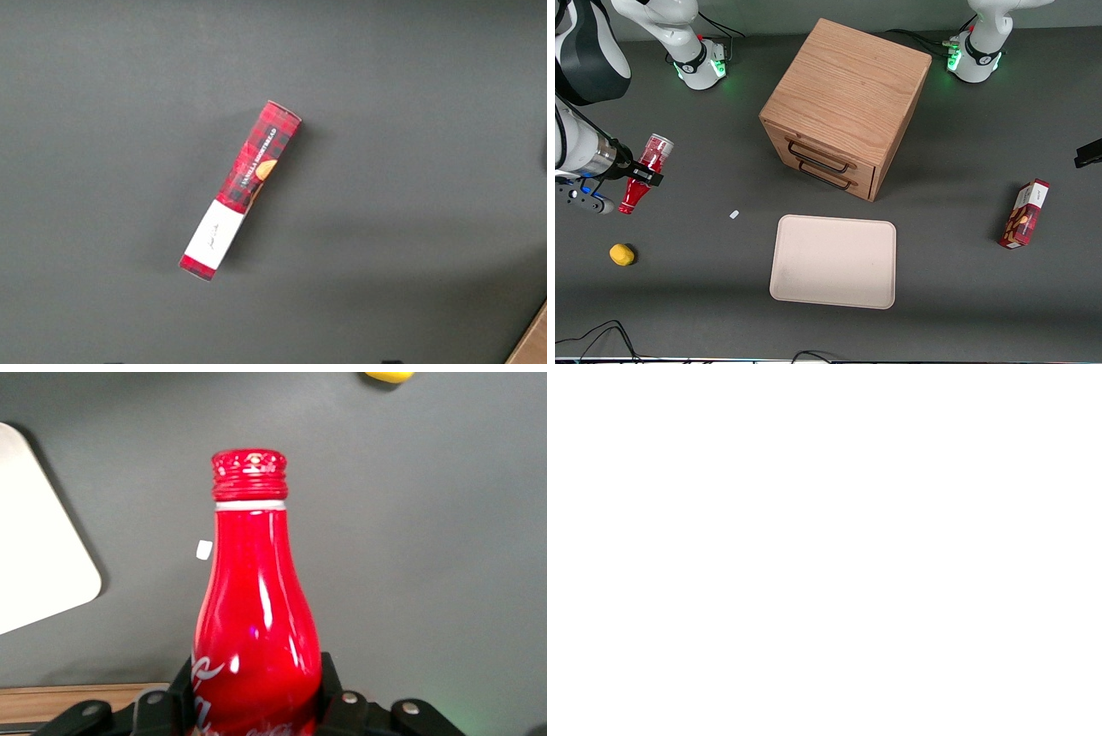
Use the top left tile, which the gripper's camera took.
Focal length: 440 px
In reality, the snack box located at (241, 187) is 0.037m wide.
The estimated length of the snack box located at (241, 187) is 0.211m.
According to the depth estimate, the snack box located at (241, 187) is 0.468m from the camera.
